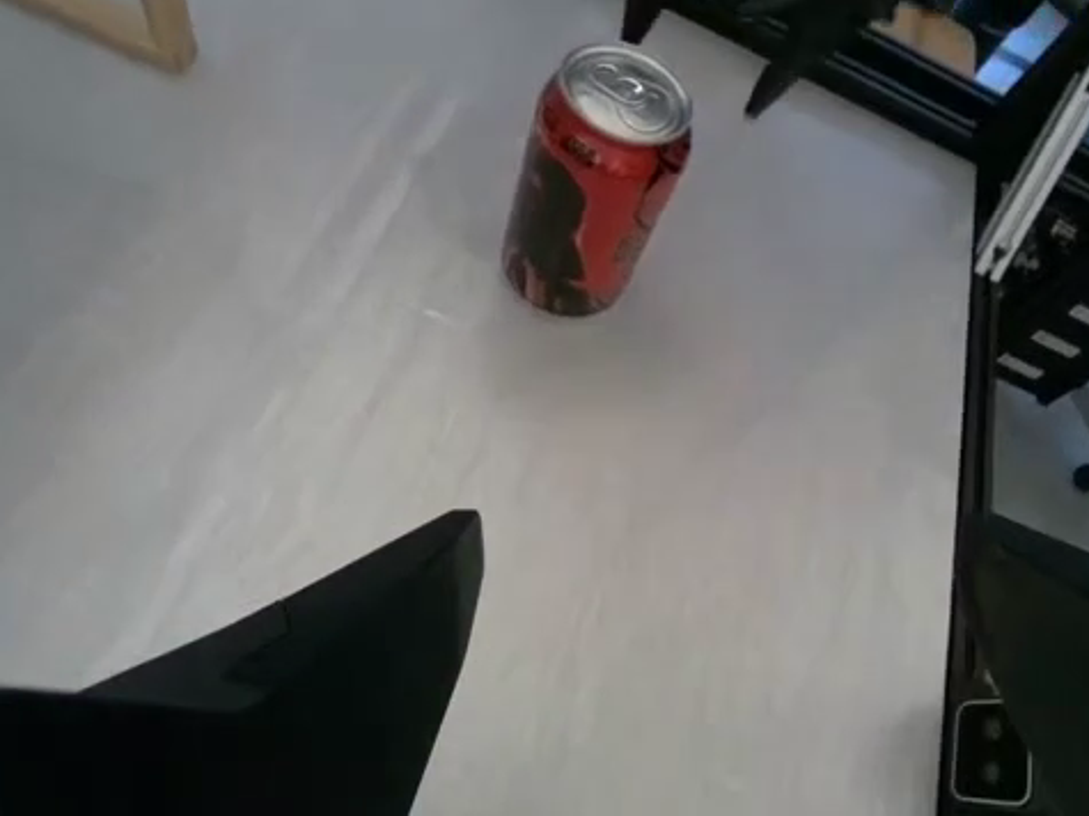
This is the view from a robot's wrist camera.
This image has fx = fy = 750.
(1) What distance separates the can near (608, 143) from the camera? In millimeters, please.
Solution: 289 millimeters
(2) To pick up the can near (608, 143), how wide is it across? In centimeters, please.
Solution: 6.4 centimeters
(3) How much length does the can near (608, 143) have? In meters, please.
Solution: 0.128 meters
